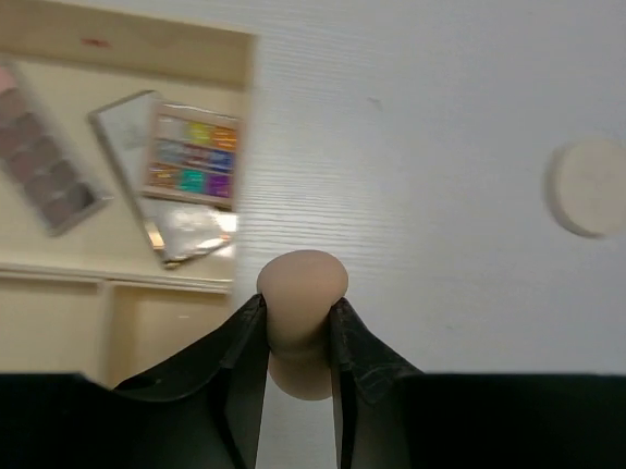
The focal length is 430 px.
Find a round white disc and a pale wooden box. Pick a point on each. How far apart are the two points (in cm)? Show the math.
Round white disc: pixel (596, 186), depth ≈ 37.5 cm
Pale wooden box: pixel (118, 44), depth ≈ 29.2 cm
Offset across the image ≈ 39.4 cm
Depth offset = 37.5 − 29.2 = 8.3 cm
Straight-line distance = √(offset across the image² + depth offset²) = √(39.4² + 8.3²) = 40.3 cm
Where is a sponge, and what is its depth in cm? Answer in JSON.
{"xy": [302, 287], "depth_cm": 13.0}
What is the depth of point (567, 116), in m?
0.386
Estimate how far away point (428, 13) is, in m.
0.370
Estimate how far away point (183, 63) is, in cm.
31.2
